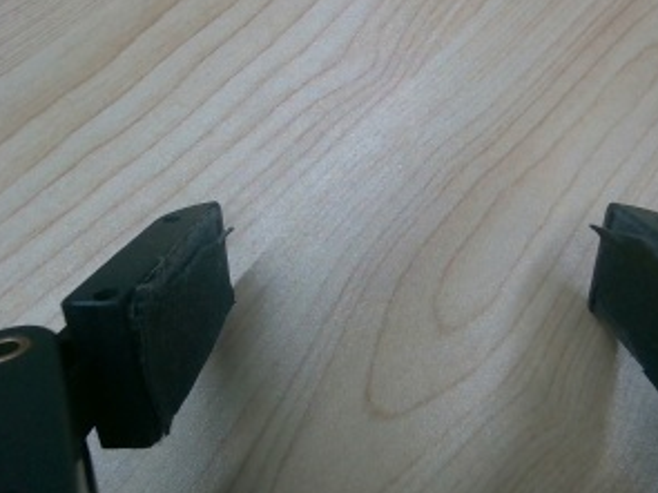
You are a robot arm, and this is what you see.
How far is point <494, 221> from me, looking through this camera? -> Maybe 0.106 m.
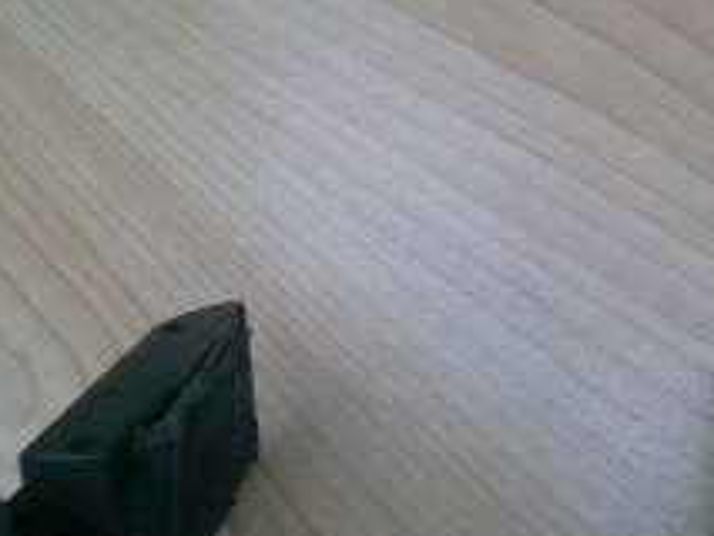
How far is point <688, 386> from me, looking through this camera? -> Maybe 0.105 m.
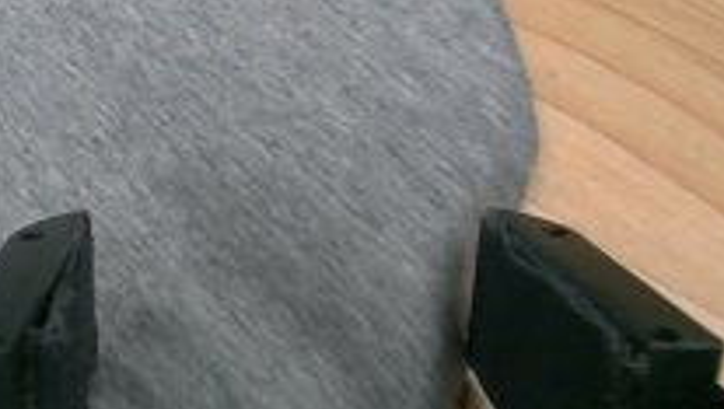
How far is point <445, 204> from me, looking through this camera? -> Maybe 0.104 m.
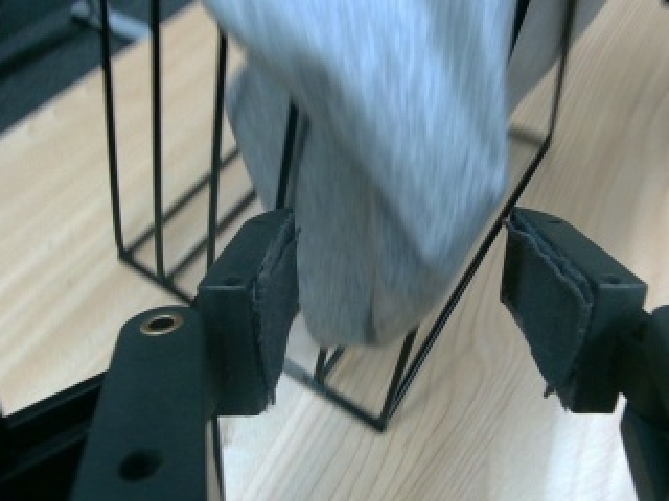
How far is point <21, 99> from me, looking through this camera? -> Maybe 1.380 m.
